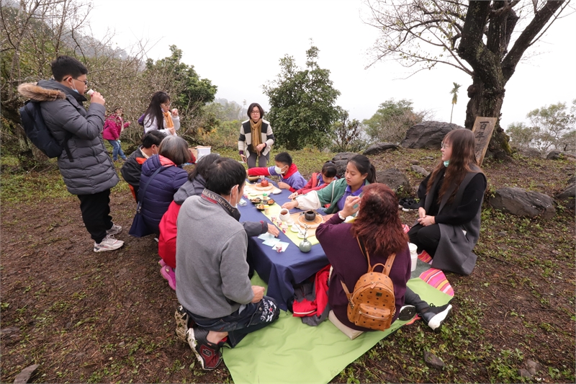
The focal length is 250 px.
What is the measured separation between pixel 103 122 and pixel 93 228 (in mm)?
1524

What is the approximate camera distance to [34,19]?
18.7 feet

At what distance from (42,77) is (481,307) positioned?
9.86 m

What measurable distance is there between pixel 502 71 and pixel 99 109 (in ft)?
32.6

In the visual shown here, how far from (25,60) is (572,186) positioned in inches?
509

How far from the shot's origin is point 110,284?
10.4 ft

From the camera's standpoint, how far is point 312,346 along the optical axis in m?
2.35

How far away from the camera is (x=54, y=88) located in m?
2.82

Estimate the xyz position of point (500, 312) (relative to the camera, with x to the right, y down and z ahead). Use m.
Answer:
(2.40, 1.36, 2.78)

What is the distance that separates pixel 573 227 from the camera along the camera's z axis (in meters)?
4.36

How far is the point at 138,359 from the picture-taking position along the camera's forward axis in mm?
2266

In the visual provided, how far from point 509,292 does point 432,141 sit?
28.5ft

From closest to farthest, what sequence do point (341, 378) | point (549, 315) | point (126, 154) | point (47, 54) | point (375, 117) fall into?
point (341, 378), point (549, 315), point (47, 54), point (126, 154), point (375, 117)

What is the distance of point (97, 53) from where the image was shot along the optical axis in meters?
7.26

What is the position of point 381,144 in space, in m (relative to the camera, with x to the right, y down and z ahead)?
(3.89, -1.98, 10.25)

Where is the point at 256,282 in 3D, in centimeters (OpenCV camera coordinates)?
(-39, 113, 306)

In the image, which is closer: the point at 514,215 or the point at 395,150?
the point at 514,215

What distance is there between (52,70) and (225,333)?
137 inches

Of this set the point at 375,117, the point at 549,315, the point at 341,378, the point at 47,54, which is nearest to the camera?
the point at 341,378

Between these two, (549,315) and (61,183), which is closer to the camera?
(549,315)

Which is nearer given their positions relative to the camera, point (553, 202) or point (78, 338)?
point (78, 338)

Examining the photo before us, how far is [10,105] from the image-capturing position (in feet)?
19.6

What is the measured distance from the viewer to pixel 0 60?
6.23m
